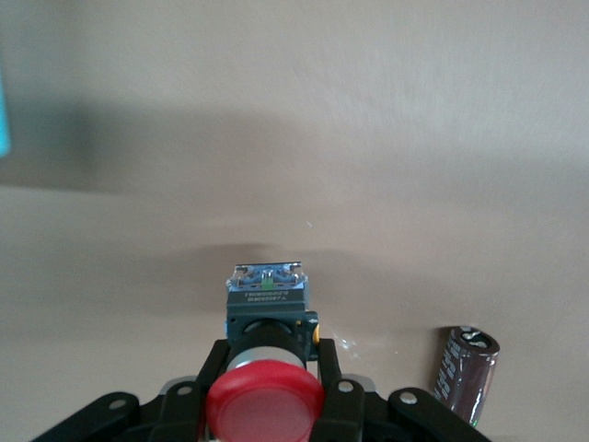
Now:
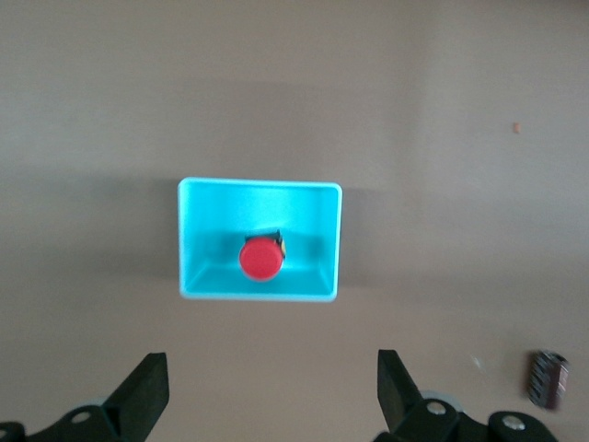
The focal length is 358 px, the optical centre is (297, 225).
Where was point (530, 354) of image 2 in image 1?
[442, 331]
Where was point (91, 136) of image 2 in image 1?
out of view
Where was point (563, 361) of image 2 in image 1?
[490, 346]
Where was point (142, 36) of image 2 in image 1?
out of view
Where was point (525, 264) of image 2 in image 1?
[442, 169]
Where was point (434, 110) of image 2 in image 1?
out of view
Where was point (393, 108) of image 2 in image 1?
out of view
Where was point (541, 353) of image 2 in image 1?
[459, 331]
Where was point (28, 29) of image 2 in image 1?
out of view
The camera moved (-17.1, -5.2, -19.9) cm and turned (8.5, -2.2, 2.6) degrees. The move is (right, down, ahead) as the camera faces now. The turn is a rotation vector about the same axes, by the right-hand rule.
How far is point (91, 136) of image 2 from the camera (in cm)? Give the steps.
In image 1: out of view, so can't triangulate
Depth ≈ 36.7 cm
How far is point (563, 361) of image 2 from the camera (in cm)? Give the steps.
In image 1: (490, 346)
Lens distortion: small
Without the rotation = (490, 346) rotated by (-8.5, 2.2, -2.6) degrees = (528, 402)
Disparity in y = 402 - 361 = 41 px
Pixels from centre = 402 - 225 = 177 px
Depth = (focal length · move down - pixels from centre · move ahead) / disparity = (358 · (-5.2) - 177 · (-19.9)) / 41 = (-1861.6 - (-3522.3)) / 41 = 1660.7 / 41 = 40.5 cm
